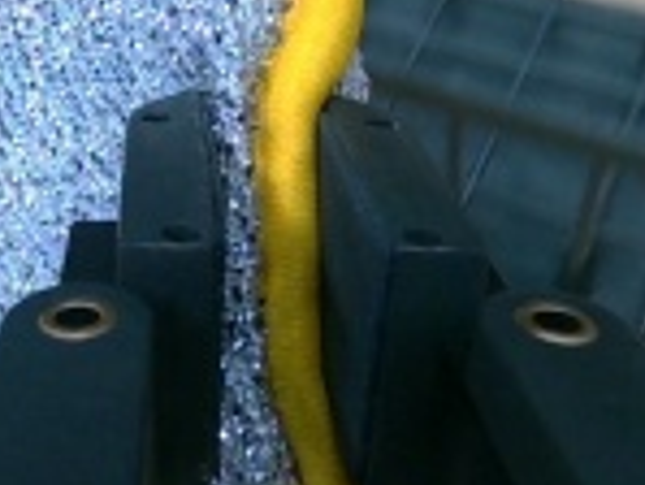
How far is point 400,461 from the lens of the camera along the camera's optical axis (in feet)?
0.277

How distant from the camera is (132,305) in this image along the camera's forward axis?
0.072 metres

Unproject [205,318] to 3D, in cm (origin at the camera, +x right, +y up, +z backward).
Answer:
(-1.0, -0.6, -7.6)

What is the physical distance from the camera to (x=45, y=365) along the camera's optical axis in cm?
6.5

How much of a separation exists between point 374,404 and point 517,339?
0.049 ft

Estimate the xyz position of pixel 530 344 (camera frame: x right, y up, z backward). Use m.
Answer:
(0.015, -0.007, -0.073)

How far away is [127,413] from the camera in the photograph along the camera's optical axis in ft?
0.200

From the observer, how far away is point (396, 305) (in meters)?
0.078

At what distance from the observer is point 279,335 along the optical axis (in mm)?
96

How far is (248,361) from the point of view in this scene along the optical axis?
3.87 inches

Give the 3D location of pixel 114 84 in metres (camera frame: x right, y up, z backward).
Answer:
(-0.026, 0.020, -0.114)

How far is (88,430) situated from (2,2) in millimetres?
84

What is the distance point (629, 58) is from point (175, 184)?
0.768ft

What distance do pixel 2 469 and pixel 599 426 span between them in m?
0.037

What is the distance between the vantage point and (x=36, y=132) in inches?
4.53

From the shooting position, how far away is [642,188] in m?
0.243

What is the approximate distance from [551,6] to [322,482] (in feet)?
0.782
